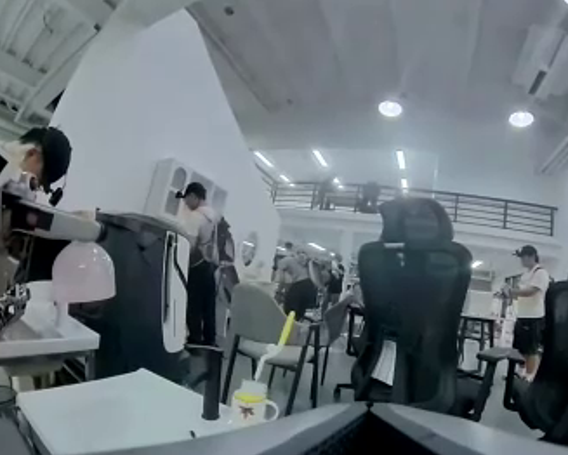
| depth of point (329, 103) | 618.6 centimetres |
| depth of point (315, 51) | 503.2 centimetres |
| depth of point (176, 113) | 311.7 centimetres |
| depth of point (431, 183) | 540.0 centimetres |
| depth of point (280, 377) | 196.6 centimetres |
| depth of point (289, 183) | 695.3 centimetres |
